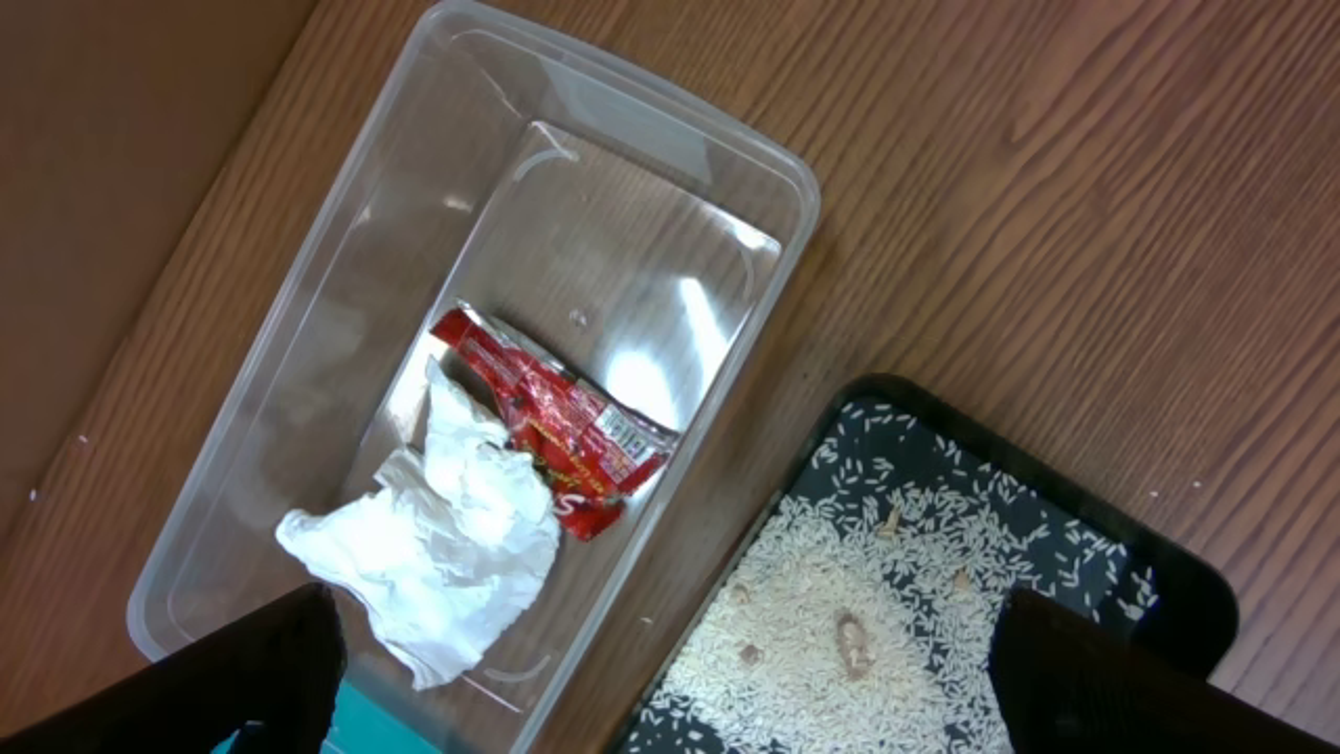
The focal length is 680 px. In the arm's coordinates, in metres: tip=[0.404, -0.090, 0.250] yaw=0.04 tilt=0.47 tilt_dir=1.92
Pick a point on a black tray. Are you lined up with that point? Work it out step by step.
Black tray: at (1173, 587)
Going straight down, the gripper lands at: (743, 453)
Offset right in the picture ≈ 0.197 m
Offset up in the picture ≈ -0.057 m
Picture right, in the arm's axes = (cos(yaw), sin(yaw)) = (cos(0.04), sin(0.04)) = (0.999, 0.040)
Picture up, in the arm's axes = (-sin(yaw), cos(yaw)) = (-0.040, 0.999)
Move = offset right × picture right + offset up × picture up = 0.197 × (0.999, 0.040) + (-0.057) × (-0.040, 0.999) = (0.199, -0.049) m
New position = tip + move = (0.404, -0.090) + (0.199, -0.049) = (0.603, -0.139) m
Distance to move = √(0.199² + (-0.049)²) = 0.205 m
Lined up (within 0.02 m)? 0.205 ≥ 0.02, so no
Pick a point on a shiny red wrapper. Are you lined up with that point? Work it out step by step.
Shiny red wrapper: at (549, 409)
Going straight down, the gripper lands at: (743, 453)
Offset right in the picture ≈ -0.096 m
Offset up in the picture ≈ 0.022 m
Picture right, in the arm's axes = (cos(yaw), sin(yaw)) = (cos(0.04), sin(0.04)) = (0.999, 0.040)
Picture up, in the arm's axes = (-sin(yaw), cos(yaw)) = (-0.040, 0.999)
Move = offset right × picture right + offset up × picture up = -0.096 × (0.999, 0.040) + 0.022 × (-0.040, 0.999) = (-0.097, 0.018) m
New position = tip + move = (0.404, -0.090) + (-0.097, 0.018) = (0.307, -0.072) m
Distance to move = √((-0.097)² + 0.018²) = 0.099 m
Lined up (within 0.02 m)? 0.099 ≥ 0.02, so no
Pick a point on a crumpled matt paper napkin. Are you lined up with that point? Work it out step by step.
Crumpled matt paper napkin: at (453, 533)
Going straight down, the gripper lands at: (743, 453)
Offset right in the picture ≈ -0.146 m
Offset up in the picture ≈ -0.042 m
Picture right, in the arm's axes = (cos(yaw), sin(yaw)) = (cos(0.04), sin(0.04)) = (0.999, 0.040)
Picture up, in the arm's axes = (-sin(yaw), cos(yaw)) = (-0.040, 0.999)
Move = offset right × picture right + offset up × picture up = -0.146 × (0.999, 0.040) + (-0.042) × (-0.040, 0.999) = (-0.144, -0.048) m
New position = tip + move = (0.404, -0.090) + (-0.144, -0.048) = (0.260, -0.138) m
Distance to move = √((-0.144)² + (-0.048)²) = 0.152 m
Lined up (within 0.02 m)? 0.152 ≥ 0.02, so no
